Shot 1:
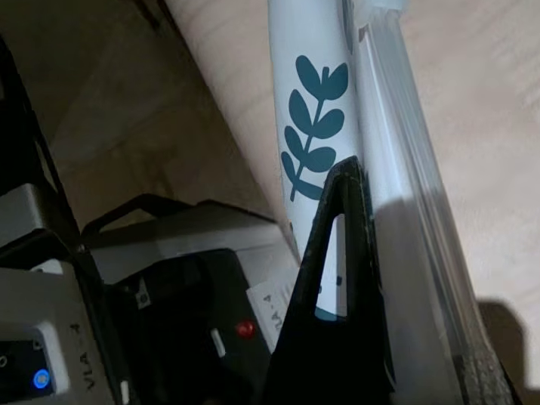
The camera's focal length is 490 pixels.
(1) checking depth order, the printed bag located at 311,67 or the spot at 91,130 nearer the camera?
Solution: the printed bag located at 311,67
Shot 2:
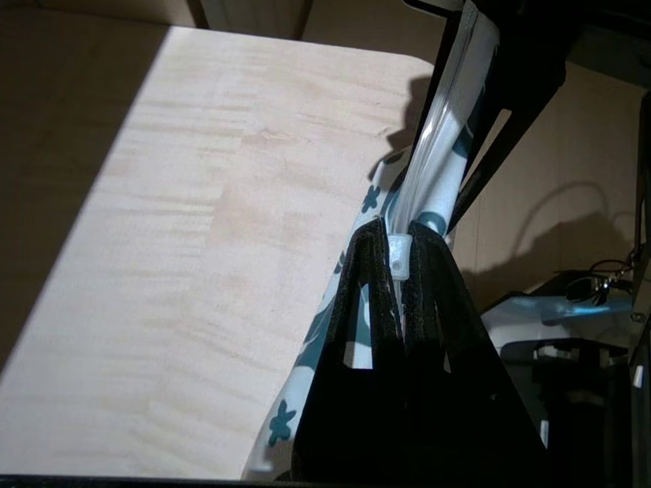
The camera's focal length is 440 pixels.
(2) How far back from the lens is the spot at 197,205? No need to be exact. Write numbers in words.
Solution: twenty-seven centimetres
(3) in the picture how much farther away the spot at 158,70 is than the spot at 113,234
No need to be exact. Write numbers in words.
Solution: five centimetres
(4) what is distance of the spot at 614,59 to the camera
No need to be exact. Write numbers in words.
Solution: thirteen centimetres
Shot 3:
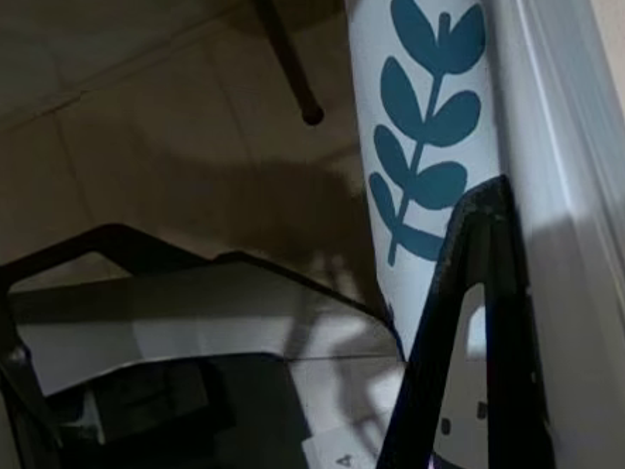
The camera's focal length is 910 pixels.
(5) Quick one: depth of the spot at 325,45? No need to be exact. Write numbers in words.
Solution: one hundred seven centimetres
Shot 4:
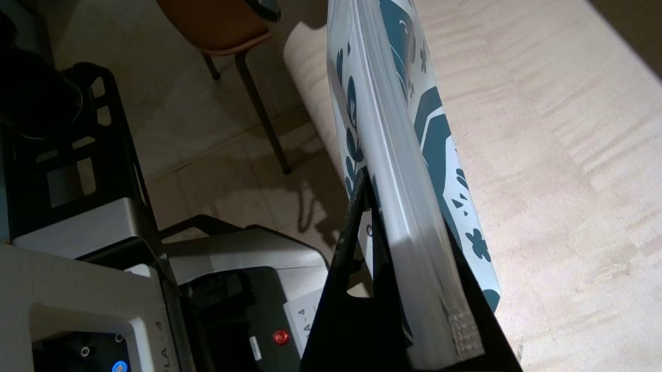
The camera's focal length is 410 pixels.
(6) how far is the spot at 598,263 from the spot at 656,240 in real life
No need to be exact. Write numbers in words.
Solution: four centimetres
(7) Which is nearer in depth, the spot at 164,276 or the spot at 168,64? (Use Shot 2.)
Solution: the spot at 164,276
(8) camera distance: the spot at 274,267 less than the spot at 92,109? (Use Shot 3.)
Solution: yep
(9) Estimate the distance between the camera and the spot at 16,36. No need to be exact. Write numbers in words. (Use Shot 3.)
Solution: one hundred twenty-one centimetres
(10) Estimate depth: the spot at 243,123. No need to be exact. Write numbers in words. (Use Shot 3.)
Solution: one hundred eight centimetres
